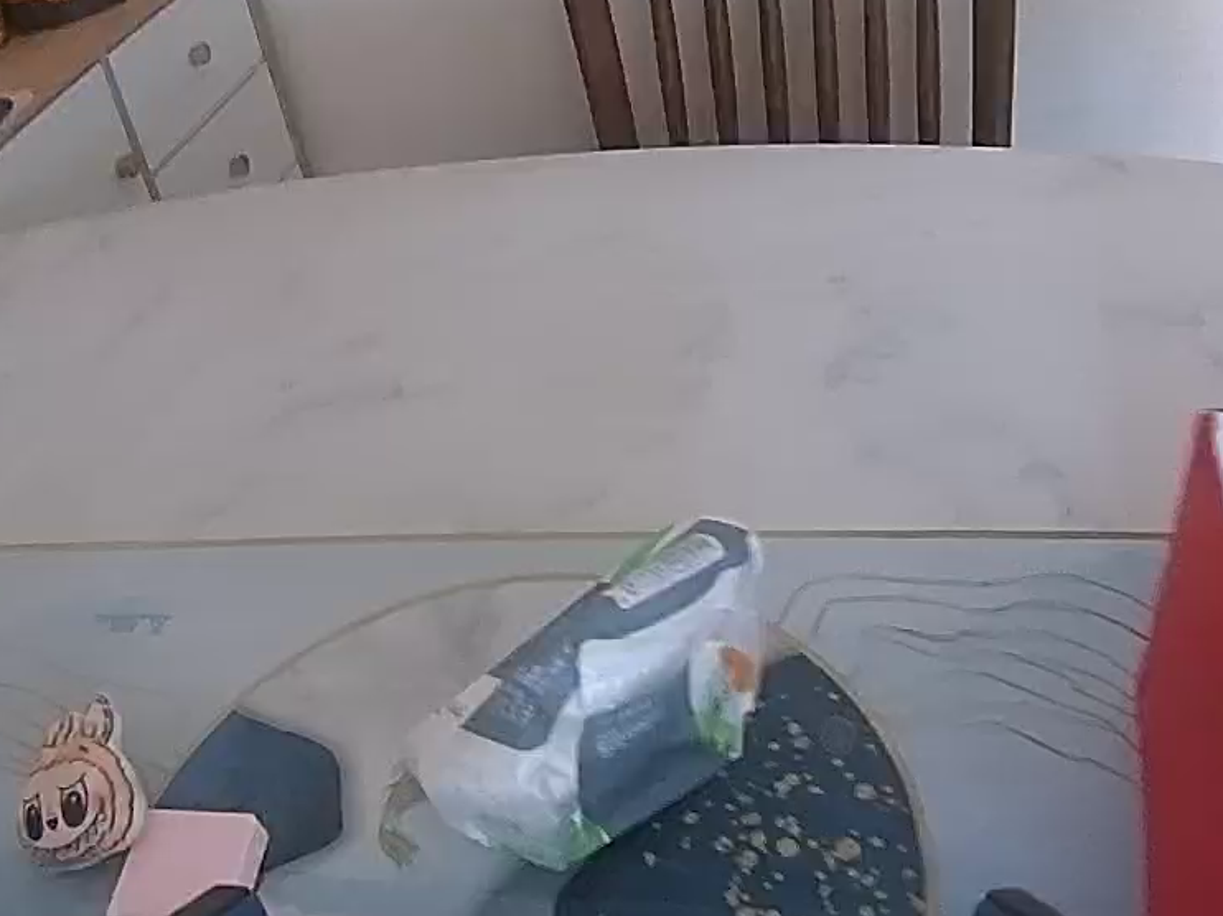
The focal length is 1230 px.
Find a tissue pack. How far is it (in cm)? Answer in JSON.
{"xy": [590, 722], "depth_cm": 31.6}
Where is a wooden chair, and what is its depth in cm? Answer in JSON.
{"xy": [783, 4], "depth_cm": 111.8}
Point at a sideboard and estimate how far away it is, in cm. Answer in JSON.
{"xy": [73, 70], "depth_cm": 92.5}
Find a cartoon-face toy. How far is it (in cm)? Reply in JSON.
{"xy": [78, 801], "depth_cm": 35.5}
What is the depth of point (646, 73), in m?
1.196
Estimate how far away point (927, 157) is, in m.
0.595
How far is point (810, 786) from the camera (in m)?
0.354
